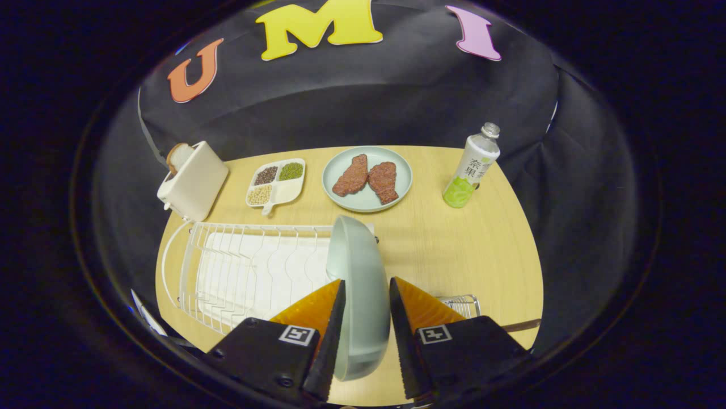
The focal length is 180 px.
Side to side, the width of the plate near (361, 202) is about 21 cm.
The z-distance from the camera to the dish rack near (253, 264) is 30 cm.
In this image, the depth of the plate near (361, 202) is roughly 39 cm.
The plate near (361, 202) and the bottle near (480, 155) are 26 cm apart.
